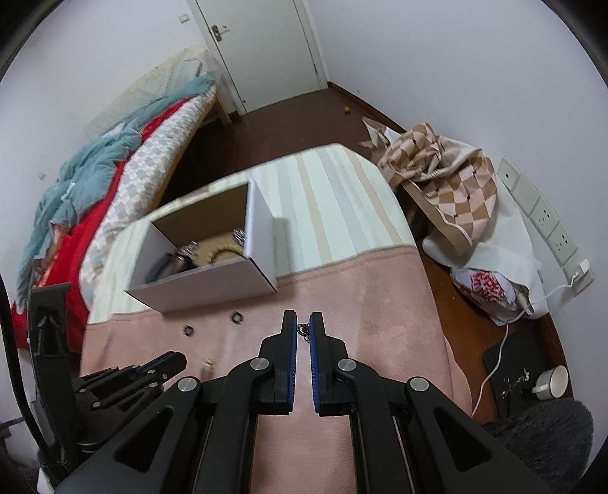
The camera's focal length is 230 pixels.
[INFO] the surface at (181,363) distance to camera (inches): 7.4
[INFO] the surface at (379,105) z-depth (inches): 45.5
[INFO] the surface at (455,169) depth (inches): 21.2
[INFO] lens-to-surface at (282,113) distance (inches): 66.6
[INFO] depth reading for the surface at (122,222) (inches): 19.4
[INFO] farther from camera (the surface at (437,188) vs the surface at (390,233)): surface at (437,188)
